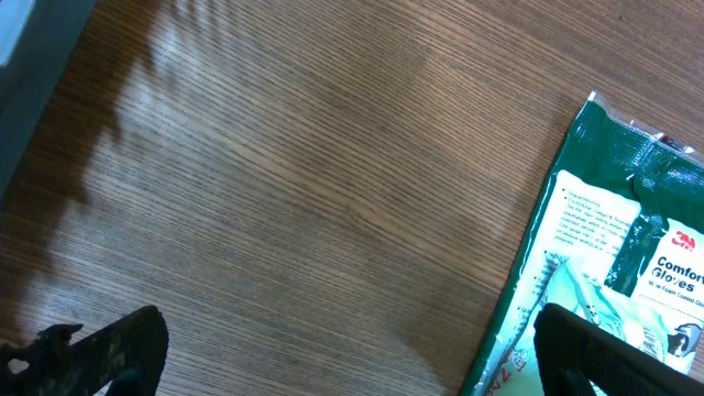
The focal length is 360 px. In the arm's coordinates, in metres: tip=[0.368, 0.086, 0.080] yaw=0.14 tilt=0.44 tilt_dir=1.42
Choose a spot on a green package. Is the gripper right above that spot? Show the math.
Green package: pixel (617, 218)
Where the gripper would land: (326, 255)
Gap right in the image ≈ 0.166 m
Gap up in the image ≈ 0.021 m
Image right, in the arm's axes = (cos(yaw), sin(yaw)) = (cos(0.14), sin(0.14)) = (0.990, 0.140)
Image up, in the arm's axes = (-sin(yaw), cos(yaw)) = (-0.140, 0.990)
Move = gap right * image right + gap up * image up = 0.166 * (0.990, 0.140) + 0.021 * (-0.140, 0.990) = (0.161, 0.044) m
New position = tip + move = (0.368, 0.086) + (0.161, 0.044) = (0.529, 0.130) m
Distance to move = sqrt(0.161^2 + 0.044^2) = 0.167 m
Lined up (within 0.02 m)? 0.167 >= 0.02, so no
